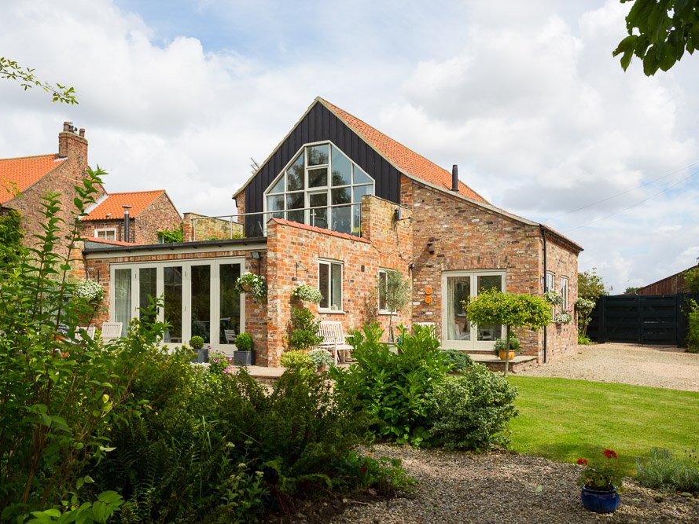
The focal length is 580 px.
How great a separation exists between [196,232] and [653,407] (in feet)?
44.2

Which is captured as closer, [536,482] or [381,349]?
[536,482]

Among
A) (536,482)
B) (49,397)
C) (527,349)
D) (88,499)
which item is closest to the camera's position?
(49,397)

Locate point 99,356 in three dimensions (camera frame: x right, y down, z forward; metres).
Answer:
(-1.05, 0.39, 2.42)

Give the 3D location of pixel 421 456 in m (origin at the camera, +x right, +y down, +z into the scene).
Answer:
(0.72, 1.97, 5.94)

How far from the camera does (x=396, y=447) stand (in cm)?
626

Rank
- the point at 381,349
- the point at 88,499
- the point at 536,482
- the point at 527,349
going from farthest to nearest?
1. the point at 527,349
2. the point at 381,349
3. the point at 536,482
4. the point at 88,499

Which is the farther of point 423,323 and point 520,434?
point 423,323

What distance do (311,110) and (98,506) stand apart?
18417mm

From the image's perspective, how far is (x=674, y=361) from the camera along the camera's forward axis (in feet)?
55.4

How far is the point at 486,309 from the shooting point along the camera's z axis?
1270cm

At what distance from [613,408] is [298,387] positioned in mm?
6195

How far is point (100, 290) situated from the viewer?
1571cm

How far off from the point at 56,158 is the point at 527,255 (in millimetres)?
23214

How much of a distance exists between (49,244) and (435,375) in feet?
15.7

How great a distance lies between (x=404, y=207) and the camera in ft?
57.9

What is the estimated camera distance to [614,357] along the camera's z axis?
18.1m

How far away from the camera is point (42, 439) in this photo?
7.87 ft

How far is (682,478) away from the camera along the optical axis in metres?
4.92

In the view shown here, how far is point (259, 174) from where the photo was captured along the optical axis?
20.1 m

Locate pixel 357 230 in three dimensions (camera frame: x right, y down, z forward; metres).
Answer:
(0.22, -0.90, 16.71)

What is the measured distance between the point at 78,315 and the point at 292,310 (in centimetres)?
1086
